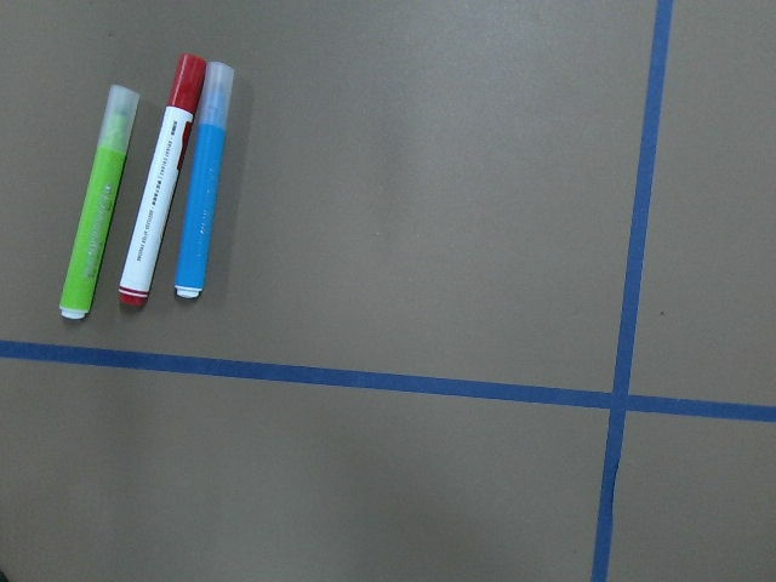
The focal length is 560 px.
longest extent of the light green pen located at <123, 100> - 135 mm
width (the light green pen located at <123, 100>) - 15 mm
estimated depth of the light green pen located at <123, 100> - 320 mm
